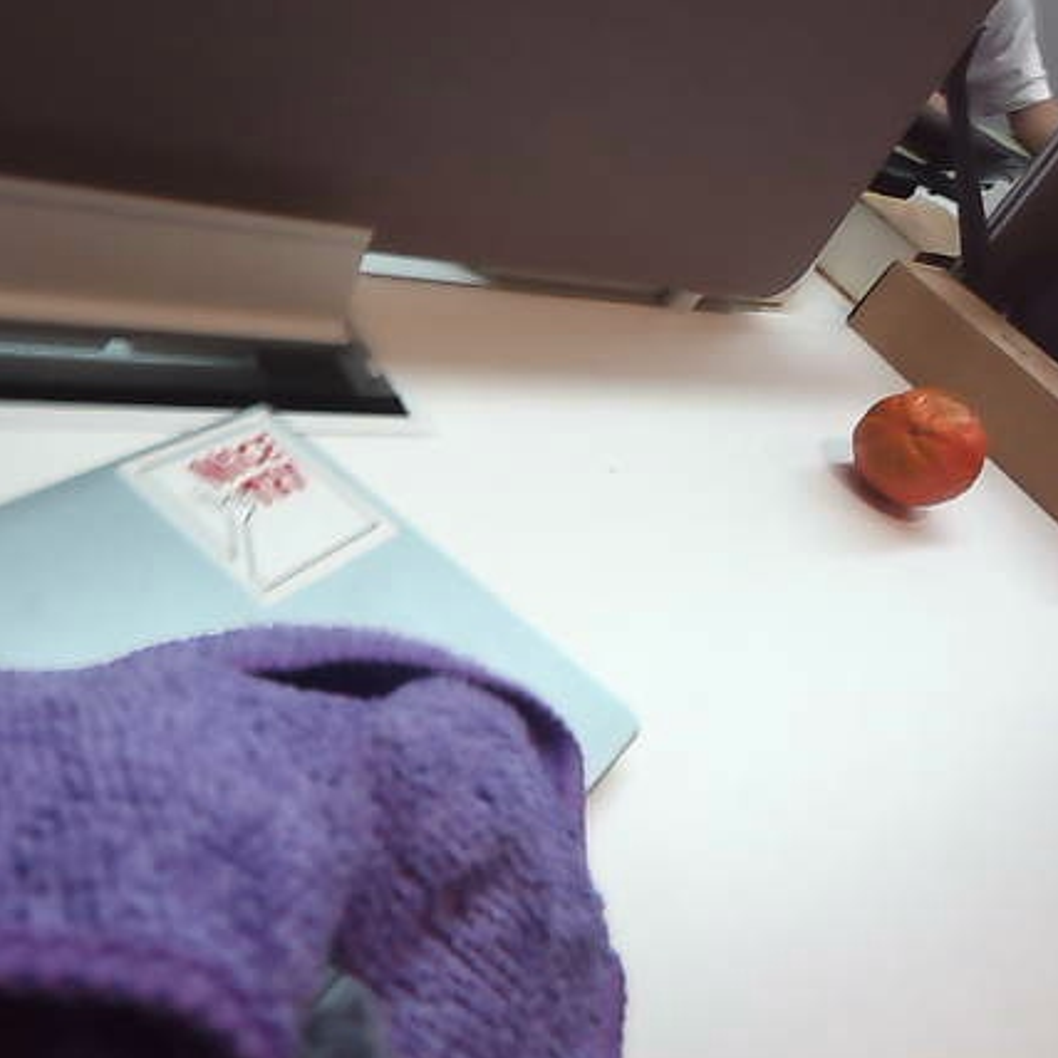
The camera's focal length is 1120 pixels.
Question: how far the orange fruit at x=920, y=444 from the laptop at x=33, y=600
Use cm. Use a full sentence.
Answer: The Euclidean distance from the orange fruit at x=920, y=444 to the laptop at x=33, y=600 measures 56.3 centimeters.

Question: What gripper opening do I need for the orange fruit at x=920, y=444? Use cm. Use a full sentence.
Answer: The span of the orange fruit at x=920, y=444 from edge to edge is 8.3 centimeters.

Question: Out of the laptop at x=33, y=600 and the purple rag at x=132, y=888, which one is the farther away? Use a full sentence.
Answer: Looking at the laptop at x=33, y=600 and the purple rag at x=132, y=888, the one further back is the laptop.

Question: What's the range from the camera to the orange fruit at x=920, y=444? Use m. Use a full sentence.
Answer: Looking through the camera, the orange fruit at x=920, y=444 is about 0.707 meters away.

